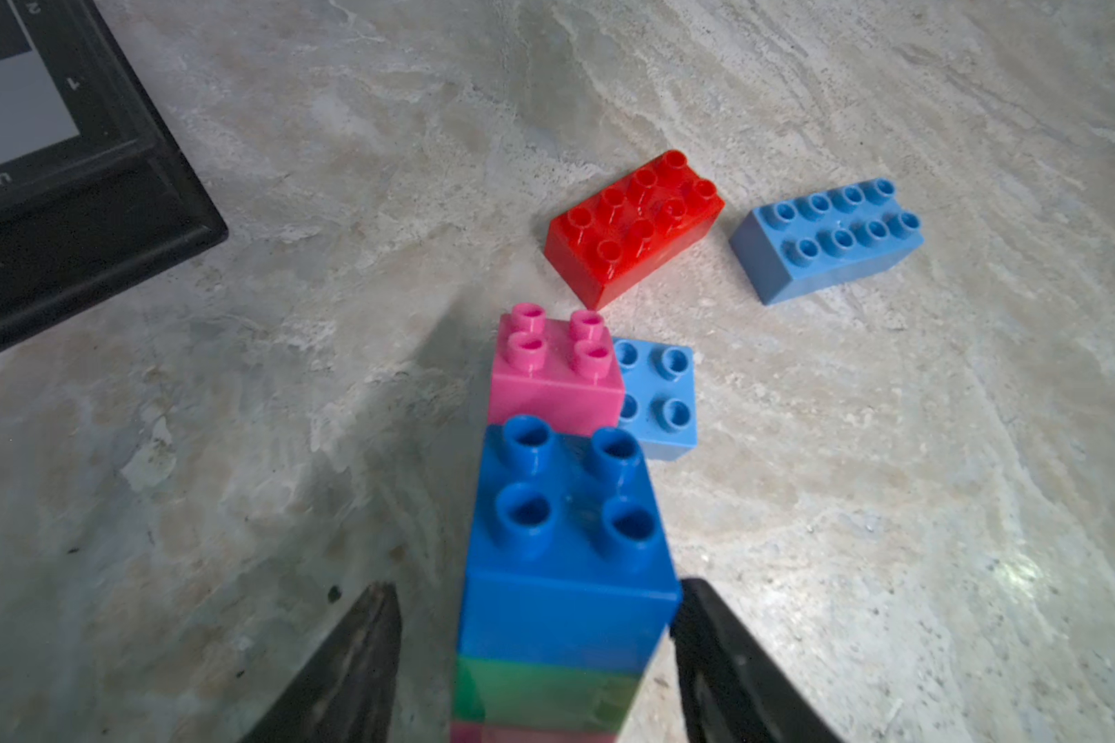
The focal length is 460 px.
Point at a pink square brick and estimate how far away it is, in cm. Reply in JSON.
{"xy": [558, 379], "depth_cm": 10.3}
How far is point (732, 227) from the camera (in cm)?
19.5
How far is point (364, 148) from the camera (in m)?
0.197
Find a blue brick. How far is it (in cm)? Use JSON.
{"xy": [825, 238], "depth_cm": 17.3}
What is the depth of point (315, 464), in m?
0.145
